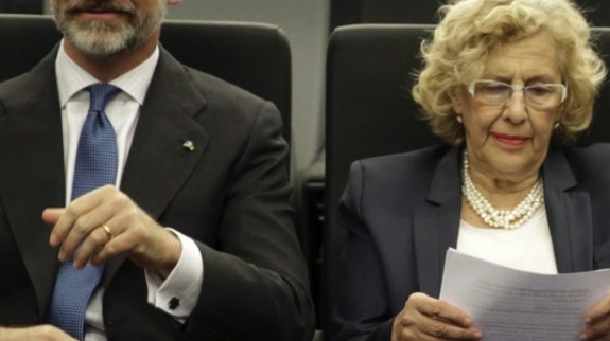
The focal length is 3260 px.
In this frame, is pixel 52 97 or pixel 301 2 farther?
pixel 301 2

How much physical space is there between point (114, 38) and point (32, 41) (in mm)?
576

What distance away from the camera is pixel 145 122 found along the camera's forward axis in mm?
5499

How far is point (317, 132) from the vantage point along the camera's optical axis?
25.6ft

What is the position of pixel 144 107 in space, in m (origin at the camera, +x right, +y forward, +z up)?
(-0.27, 5.54, 0.11)

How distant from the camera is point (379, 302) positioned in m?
5.43

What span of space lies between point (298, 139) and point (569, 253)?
90.0 inches

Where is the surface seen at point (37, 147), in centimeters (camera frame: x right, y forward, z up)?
(-45, 547, 4)

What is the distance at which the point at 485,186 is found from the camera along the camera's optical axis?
567 cm

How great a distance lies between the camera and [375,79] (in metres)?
6.00

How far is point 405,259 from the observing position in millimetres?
5457

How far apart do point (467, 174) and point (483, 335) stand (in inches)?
28.9

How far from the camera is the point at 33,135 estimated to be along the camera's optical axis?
5492 mm

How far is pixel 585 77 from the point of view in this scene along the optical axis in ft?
18.4

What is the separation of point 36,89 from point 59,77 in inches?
2.3

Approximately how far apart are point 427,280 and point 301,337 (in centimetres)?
29

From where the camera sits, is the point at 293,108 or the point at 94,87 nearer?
the point at 94,87

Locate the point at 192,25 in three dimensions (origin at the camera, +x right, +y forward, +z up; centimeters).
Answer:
(-21, 609, 27)

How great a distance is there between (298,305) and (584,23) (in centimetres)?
79

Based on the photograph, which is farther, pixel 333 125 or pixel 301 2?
pixel 301 2

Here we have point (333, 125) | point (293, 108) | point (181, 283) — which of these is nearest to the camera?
point (181, 283)

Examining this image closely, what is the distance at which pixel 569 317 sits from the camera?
196 inches

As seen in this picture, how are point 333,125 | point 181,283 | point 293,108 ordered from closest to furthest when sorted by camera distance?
point 181,283, point 333,125, point 293,108
